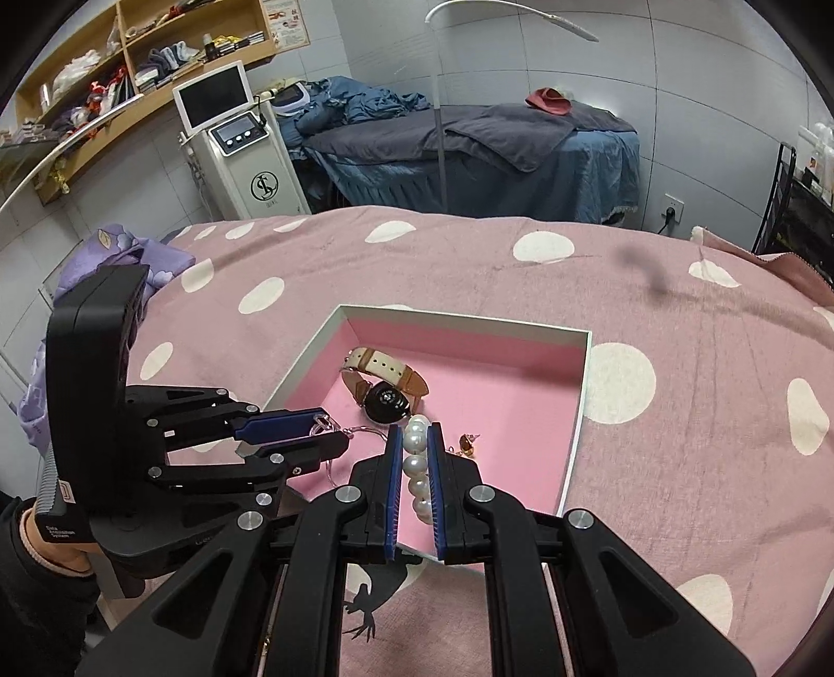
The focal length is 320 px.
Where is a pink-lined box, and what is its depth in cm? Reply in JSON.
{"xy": [505, 381], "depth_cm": 22.6}
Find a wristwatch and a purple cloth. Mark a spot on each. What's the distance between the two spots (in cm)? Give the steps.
Wristwatch: pixel (401, 389), depth ≈ 19.7 cm
Purple cloth: pixel (151, 252), depth ≈ 46.1 cm
Offset across the image ≈ 57.4 cm
Depth offset = 46.1 − 19.7 = 26.4 cm
Total distance = √(offset across the image² + depth offset²) = √(57.4² + 26.4²) = 63.2 cm
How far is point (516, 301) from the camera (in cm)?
27.2
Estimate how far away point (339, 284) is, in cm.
35.4
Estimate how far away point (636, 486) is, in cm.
14.5
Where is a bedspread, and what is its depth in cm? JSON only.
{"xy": [676, 367], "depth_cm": 18.1}
